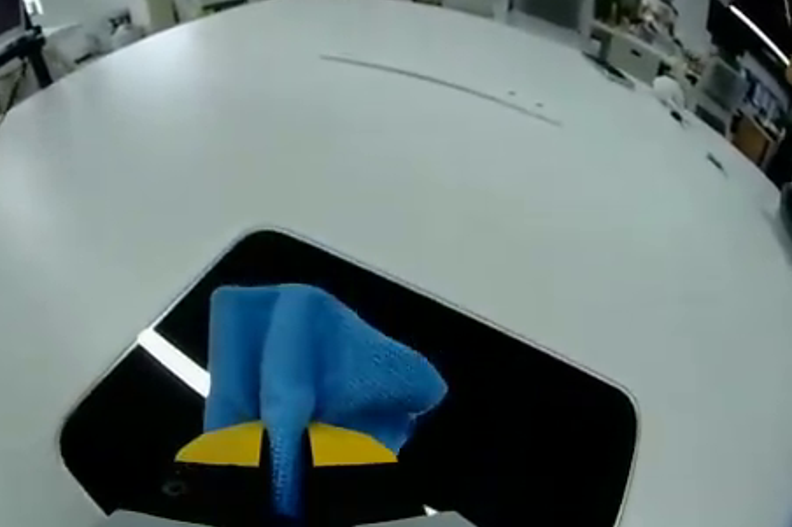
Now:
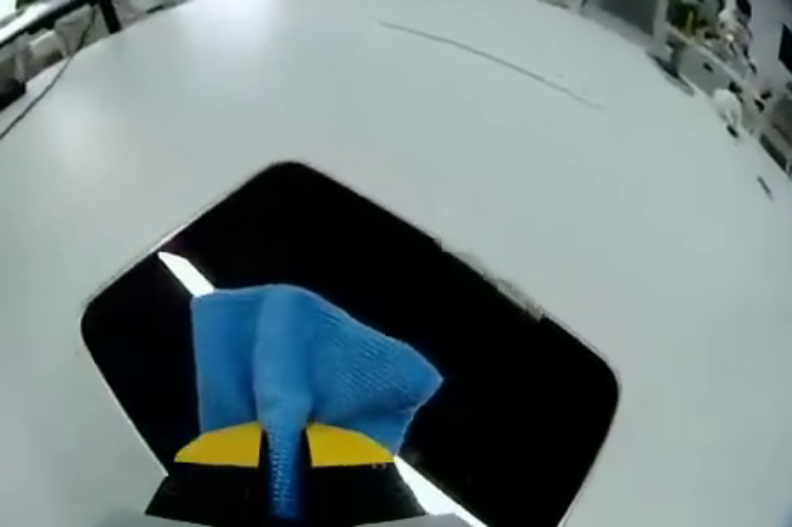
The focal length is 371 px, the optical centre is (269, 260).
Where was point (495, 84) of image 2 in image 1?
[449, 113]
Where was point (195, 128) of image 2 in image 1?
[148, 195]
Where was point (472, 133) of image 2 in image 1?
[440, 171]
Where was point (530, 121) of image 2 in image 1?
[491, 148]
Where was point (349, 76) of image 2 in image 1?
[302, 121]
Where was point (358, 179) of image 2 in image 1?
[337, 239]
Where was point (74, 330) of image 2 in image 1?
[52, 448]
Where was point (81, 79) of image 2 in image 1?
[17, 141]
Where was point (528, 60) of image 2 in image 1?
[474, 81]
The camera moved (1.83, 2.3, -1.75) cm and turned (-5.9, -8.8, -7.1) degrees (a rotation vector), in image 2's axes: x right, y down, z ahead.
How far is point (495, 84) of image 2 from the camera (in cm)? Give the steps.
Same point in image 1: (449, 113)
Lens distortion: too large to triangulate
Estimated depth ≈ 27.1 cm
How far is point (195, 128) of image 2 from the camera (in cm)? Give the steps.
Same point in image 1: (148, 195)
Lens distortion: too large to triangulate
Estimated depth ≈ 27.6 cm
